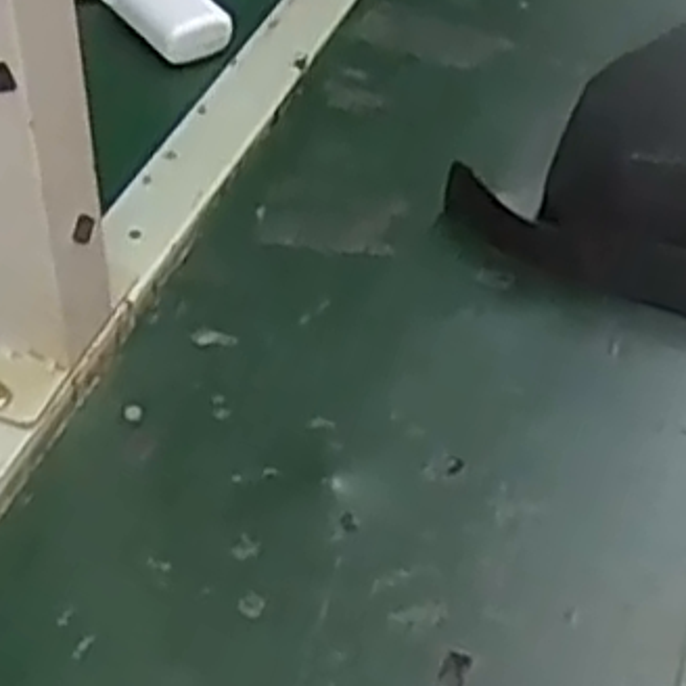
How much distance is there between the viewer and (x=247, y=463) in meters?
0.498

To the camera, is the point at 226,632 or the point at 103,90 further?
the point at 103,90

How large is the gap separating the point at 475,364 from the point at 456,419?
0.107 feet

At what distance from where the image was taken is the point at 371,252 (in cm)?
59.4

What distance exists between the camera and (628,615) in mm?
451

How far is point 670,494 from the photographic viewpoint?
0.493m

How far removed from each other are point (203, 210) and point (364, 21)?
0.635 ft

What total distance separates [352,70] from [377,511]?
29.3 centimetres

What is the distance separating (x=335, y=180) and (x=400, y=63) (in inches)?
4.31

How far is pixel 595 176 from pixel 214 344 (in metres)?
0.179

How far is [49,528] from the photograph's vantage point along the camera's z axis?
1.564 feet

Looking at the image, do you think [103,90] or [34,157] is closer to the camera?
[34,157]

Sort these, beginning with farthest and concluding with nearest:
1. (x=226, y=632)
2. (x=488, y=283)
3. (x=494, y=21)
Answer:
1. (x=494, y=21)
2. (x=488, y=283)
3. (x=226, y=632)

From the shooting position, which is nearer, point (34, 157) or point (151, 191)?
point (34, 157)

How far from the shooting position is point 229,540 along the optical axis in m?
0.473

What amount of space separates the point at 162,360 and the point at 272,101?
19.6 centimetres

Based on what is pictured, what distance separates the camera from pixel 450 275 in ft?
1.903

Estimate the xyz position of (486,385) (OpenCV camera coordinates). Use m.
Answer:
(0.057, 0.017, 0.529)

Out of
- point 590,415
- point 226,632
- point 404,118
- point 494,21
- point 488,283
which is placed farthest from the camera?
point 494,21

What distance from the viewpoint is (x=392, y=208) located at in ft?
2.020

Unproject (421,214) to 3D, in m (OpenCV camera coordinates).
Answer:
(0.037, -0.061, 0.612)

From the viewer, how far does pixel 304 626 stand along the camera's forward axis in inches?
17.60

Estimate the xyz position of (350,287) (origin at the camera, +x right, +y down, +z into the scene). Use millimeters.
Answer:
(3, -25, 574)
